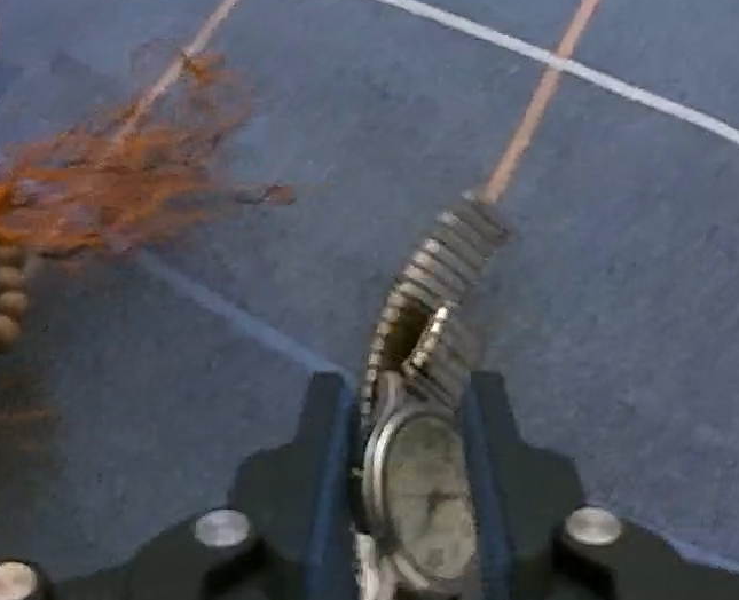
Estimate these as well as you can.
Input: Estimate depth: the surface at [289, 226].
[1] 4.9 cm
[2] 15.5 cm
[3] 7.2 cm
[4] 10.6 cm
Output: 2
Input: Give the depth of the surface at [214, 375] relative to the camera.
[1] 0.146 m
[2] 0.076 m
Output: 1
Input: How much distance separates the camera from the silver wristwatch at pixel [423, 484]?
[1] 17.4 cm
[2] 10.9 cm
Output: 2
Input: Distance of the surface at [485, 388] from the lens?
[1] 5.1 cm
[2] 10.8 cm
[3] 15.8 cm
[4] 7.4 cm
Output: 2
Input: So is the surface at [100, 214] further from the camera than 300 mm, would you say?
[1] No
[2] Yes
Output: 1
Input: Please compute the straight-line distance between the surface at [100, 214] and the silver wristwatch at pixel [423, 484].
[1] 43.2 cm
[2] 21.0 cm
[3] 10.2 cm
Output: 3
